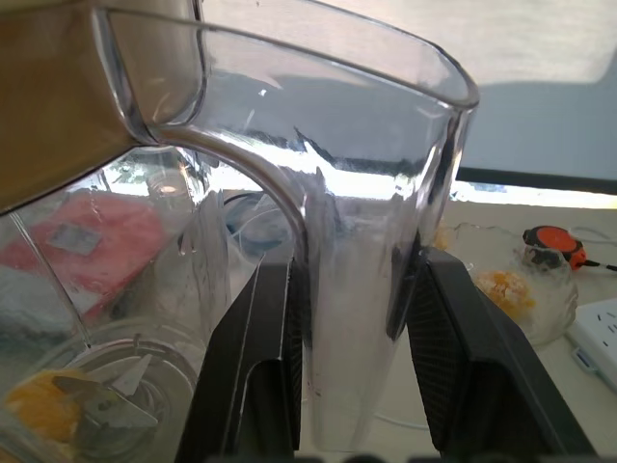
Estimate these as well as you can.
With pixel x=289, y=299 set to zero depth, pixel x=529, y=241 sits at 0.386 m.
With pixel x=586, y=381 set to zero depth, pixel x=567, y=273 sits at 0.071 m.
With the power strip near x=598, y=328 set to zero depth, pixel x=544, y=80 sits at 0.237 m.
The distance from the camera to pixel x=410, y=304 is 0.081 m.
Along the camera's viewing axis, pixel x=487, y=270 is 0.428 m out.
